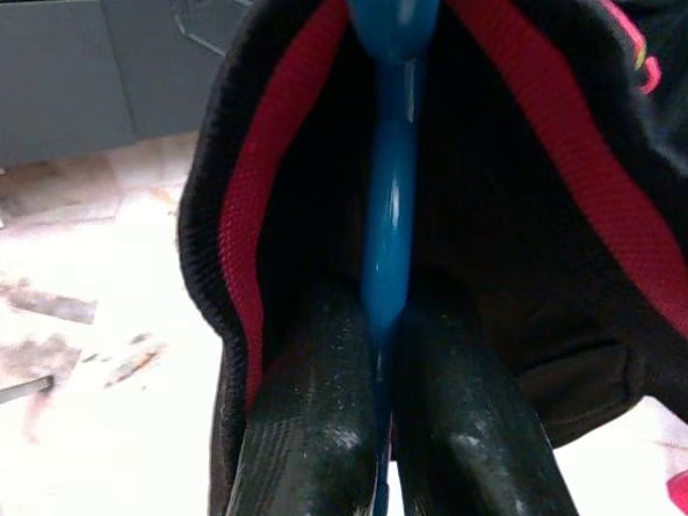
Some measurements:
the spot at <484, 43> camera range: 6.5 cm.
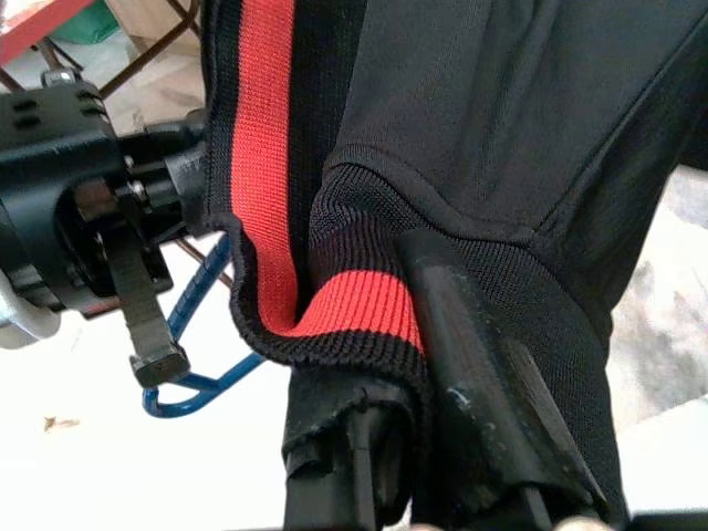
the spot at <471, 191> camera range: 11.6 cm.
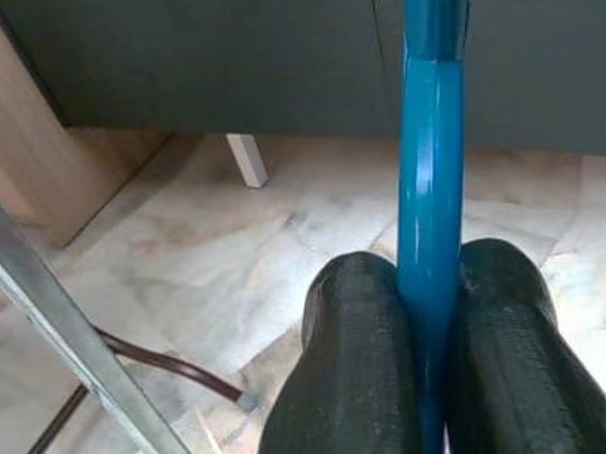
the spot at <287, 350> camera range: 101.3 cm.
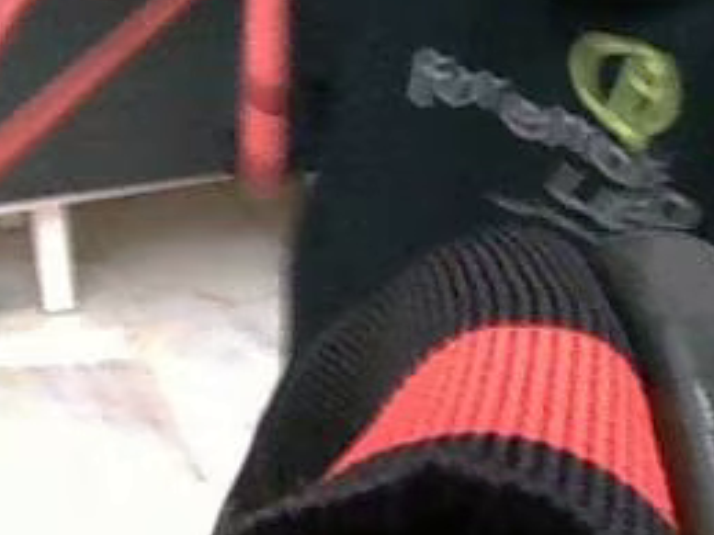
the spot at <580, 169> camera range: 76.0 cm.
